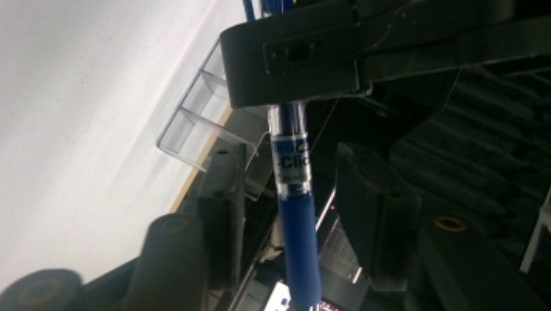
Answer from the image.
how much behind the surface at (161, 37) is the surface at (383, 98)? approx. 98.2 in
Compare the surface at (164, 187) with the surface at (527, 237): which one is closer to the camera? the surface at (164, 187)
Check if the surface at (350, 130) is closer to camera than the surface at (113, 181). no
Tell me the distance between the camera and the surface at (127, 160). approx. 10.8 in
